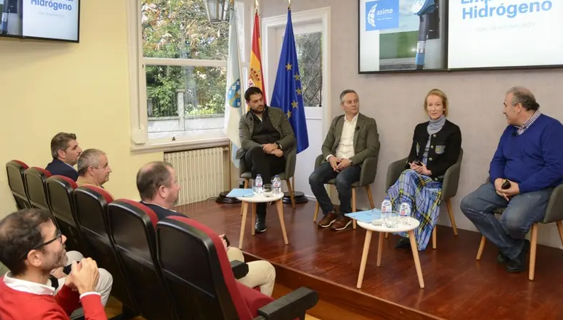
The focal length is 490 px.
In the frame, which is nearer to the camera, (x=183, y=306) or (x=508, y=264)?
(x=183, y=306)

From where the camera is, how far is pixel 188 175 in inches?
221

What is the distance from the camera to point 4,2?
3924mm

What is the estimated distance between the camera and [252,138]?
483 centimetres

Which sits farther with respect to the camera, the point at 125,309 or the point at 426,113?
the point at 426,113

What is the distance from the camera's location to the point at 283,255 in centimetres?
377

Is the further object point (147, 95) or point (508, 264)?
point (147, 95)

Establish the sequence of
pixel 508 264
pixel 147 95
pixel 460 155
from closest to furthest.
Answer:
pixel 508 264 → pixel 460 155 → pixel 147 95

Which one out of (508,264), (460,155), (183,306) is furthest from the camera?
(460,155)

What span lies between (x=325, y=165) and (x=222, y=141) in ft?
5.92

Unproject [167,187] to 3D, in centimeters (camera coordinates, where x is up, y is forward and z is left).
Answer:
(-14, 248, 58)

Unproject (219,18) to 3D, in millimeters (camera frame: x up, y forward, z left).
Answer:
(1697, 5822, 747)

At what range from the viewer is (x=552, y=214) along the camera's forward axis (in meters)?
3.21

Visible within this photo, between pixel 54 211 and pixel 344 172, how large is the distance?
2388 mm

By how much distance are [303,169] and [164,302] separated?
3.79 metres

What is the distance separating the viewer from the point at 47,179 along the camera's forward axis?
9.61ft

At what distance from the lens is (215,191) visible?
5.93m

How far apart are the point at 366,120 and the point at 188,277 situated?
3.05 meters

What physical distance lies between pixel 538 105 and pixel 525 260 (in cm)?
112

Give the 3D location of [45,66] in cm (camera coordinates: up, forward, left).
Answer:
(87, 445, 218)

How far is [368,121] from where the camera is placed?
4.58 m

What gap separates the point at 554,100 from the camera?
3788mm

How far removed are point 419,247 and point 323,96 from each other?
2188 millimetres
